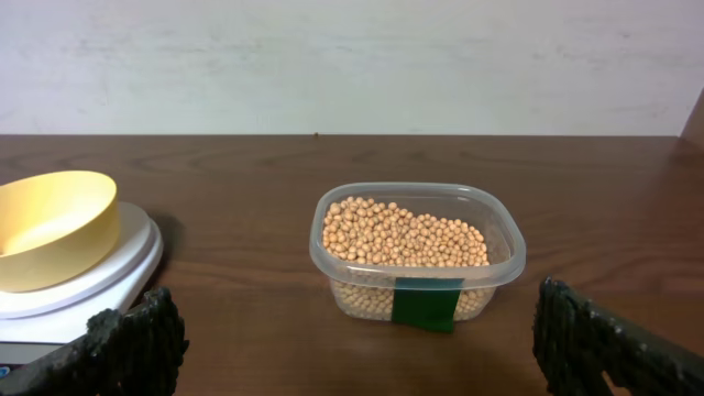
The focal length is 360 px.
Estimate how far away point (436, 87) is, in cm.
57.6
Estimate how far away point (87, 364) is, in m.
0.067
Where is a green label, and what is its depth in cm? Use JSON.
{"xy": [424, 307], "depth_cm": 26.6}
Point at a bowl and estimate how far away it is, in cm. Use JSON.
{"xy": [59, 224], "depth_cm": 32.6}
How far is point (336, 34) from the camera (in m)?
0.534
